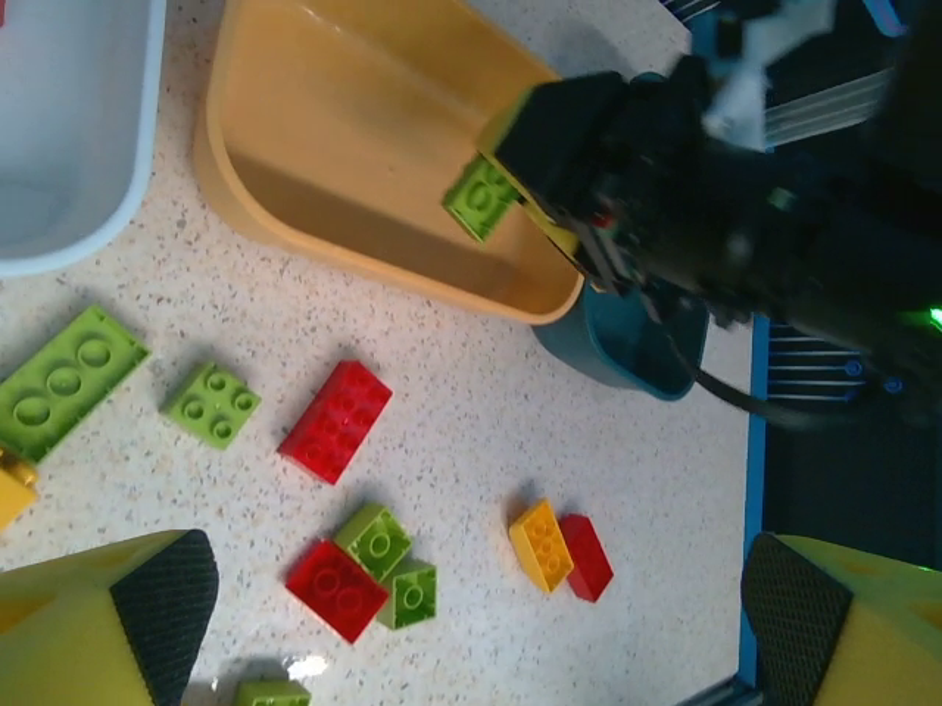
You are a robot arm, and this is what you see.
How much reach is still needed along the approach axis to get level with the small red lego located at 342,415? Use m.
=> ~0.196 metres
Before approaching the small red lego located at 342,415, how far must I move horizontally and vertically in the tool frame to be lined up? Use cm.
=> 7.5 centimetres left / 10.1 centimetres down
